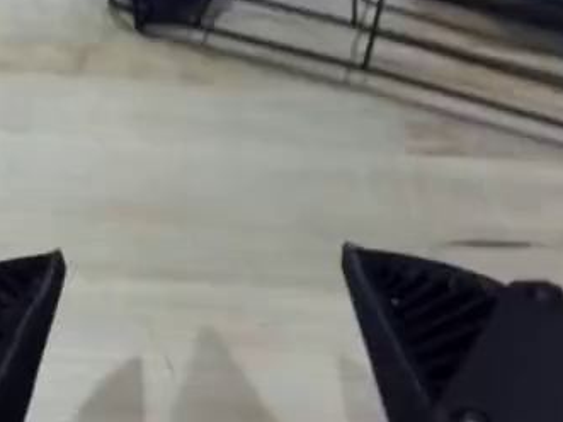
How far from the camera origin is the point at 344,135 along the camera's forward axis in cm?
38.6

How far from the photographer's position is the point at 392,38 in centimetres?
43.3

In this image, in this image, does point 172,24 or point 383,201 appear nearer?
point 383,201

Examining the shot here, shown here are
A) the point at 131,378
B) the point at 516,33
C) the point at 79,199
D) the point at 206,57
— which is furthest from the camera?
the point at 516,33

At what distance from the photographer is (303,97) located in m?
0.397

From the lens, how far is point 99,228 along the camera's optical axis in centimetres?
32.9

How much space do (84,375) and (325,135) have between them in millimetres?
197

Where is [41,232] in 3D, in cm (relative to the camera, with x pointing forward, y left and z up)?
(32.2, 12.9, -1.2)

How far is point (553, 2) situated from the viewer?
46.2 cm

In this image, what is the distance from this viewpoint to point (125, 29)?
1.328 ft

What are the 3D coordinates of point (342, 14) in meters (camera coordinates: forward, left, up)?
(0.439, -0.041, 0.136)

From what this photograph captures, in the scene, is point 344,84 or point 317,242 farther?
point 344,84

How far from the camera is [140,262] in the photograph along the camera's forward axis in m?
0.323

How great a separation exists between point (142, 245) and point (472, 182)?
0.195 metres

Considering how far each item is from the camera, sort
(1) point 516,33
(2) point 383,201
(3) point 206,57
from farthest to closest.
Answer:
1. (1) point 516,33
2. (3) point 206,57
3. (2) point 383,201

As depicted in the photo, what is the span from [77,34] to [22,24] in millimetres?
38

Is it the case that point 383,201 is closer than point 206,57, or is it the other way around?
point 383,201

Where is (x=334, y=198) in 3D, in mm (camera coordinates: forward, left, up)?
(362, -29, 7)

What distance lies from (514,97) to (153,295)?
10.43 inches

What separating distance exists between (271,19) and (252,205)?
149 mm

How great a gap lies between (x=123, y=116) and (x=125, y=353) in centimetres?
14.7

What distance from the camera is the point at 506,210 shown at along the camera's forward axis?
0.376m

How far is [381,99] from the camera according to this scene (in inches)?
15.96
